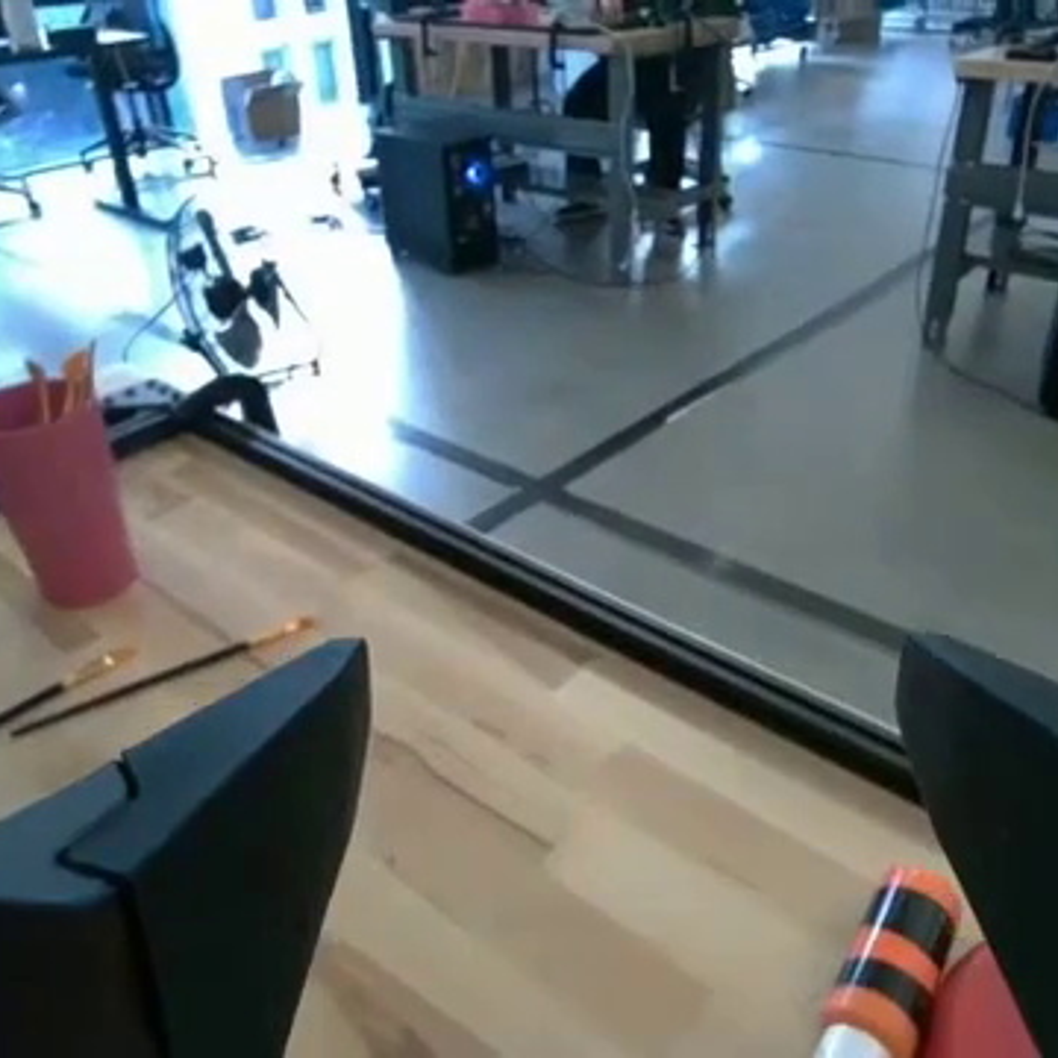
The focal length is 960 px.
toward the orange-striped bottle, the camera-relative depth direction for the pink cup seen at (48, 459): closer
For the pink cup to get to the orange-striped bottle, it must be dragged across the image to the right.
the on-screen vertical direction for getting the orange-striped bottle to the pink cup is up
